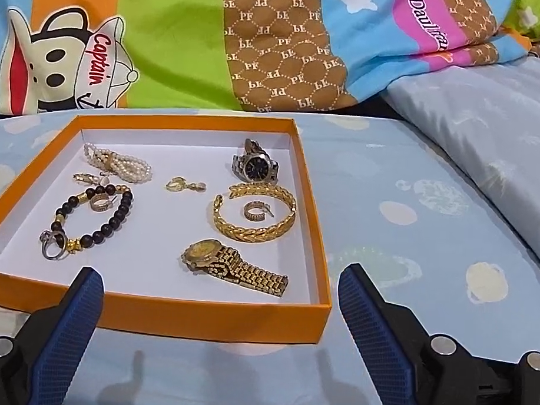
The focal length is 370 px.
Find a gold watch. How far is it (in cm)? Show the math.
Position in the image: (211, 256)
Edges: (186, 249), (287, 280)
Size in the image = √((287 - 186)² + (280 - 249)²) = 106 px
Physical size ≈ 6.2 cm
Depth = focal length · physical size / size in the image = 370 · 6.2 / 106 = 21.6 cm
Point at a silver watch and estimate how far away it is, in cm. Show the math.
Position in the image: (253, 166)
Edges: (241, 155), (276, 180)
Size in the image = √((276 - 241)² + (180 - 155)²) = 43 px
Physical size ≈ 3.4 cm
Depth = focal length · physical size / size in the image = 370 · 3.4 / 43 = 29.3 cm
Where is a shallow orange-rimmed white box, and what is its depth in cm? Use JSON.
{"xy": [214, 318], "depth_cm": 15.8}
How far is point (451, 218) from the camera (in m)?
0.242
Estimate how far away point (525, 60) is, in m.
0.546
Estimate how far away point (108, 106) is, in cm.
44.7
